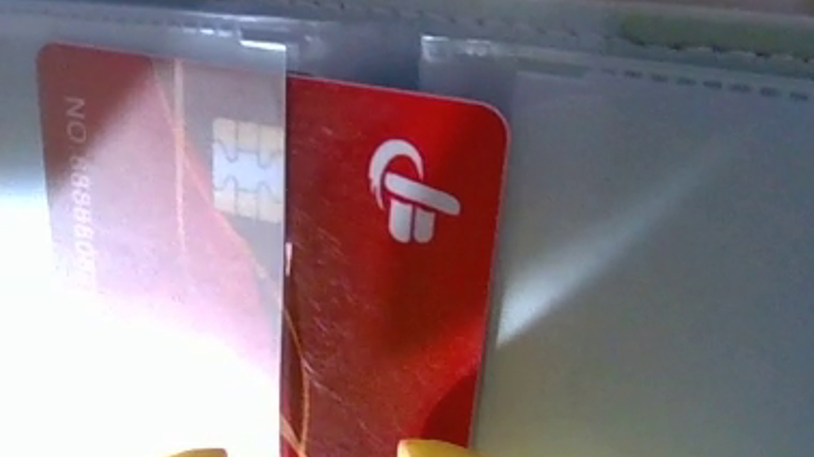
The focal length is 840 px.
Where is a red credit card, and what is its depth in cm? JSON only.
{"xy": [400, 264], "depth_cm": 8.7}
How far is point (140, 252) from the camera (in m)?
0.104
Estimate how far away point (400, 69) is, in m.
0.083
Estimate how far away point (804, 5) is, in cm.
7.0
